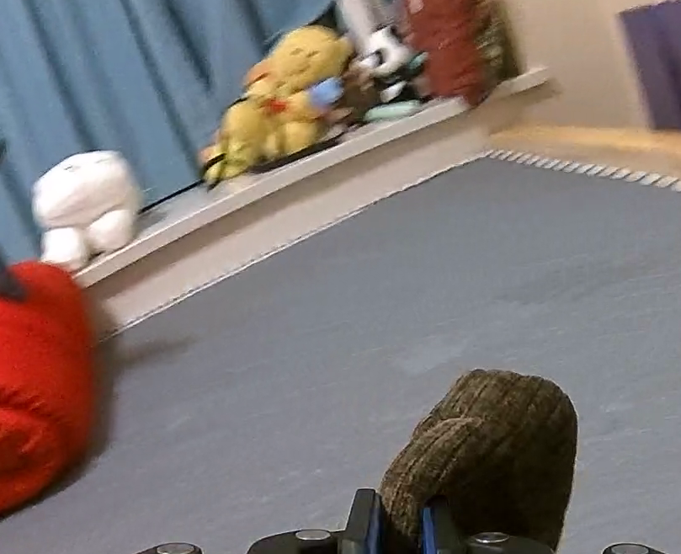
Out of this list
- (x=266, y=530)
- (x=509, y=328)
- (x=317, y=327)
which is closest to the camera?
(x=266, y=530)

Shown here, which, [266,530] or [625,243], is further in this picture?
[625,243]

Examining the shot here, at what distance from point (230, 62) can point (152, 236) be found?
0.793 metres

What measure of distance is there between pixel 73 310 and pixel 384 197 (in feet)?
2.180

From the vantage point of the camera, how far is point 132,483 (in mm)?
639

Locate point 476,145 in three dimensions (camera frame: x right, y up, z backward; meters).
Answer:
(0.286, 0.289, -1.322)

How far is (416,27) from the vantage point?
135.1 centimetres

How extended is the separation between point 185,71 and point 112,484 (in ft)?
4.725

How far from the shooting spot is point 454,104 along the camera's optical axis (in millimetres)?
1291

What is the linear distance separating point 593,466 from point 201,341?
0.712m

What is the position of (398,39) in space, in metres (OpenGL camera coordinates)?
(0.124, 0.560, -1.407)

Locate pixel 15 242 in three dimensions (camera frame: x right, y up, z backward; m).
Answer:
(-1.045, 0.137, -1.836)

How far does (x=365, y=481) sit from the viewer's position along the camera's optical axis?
474 mm

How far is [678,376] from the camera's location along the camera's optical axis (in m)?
0.420

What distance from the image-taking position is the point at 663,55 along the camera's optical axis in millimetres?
943

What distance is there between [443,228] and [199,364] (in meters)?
0.428

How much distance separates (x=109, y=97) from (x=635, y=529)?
1884 mm

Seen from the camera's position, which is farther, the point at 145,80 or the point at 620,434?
the point at 145,80

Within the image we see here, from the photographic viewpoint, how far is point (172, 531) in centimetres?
52.0

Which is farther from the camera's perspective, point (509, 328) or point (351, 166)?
point (351, 166)

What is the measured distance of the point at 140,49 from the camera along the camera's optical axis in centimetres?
178.7

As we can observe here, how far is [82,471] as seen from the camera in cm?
72.8

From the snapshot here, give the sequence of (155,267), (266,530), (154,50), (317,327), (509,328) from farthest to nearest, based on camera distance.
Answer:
(154,50) → (155,267) → (317,327) → (509,328) → (266,530)
